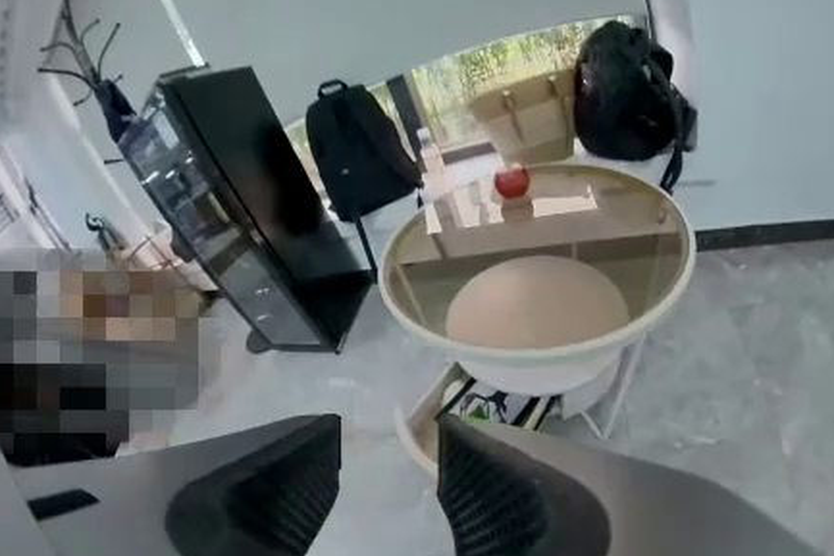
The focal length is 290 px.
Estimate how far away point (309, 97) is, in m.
1.113
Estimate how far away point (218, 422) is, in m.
1.102
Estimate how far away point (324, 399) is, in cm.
100.9
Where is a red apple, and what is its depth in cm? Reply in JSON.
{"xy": [511, 181], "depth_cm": 60.8}
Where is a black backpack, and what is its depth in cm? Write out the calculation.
Location: (366, 168)
Edge pixels: (317, 161), (394, 125)
Size in the image = √((394 - 317)² + (161 - 125)²) = 85 px
True size ≈ 32.2 cm
Depth = focal length · true size / size in the image = 290 · 32.2 / 85 = 109.9 cm
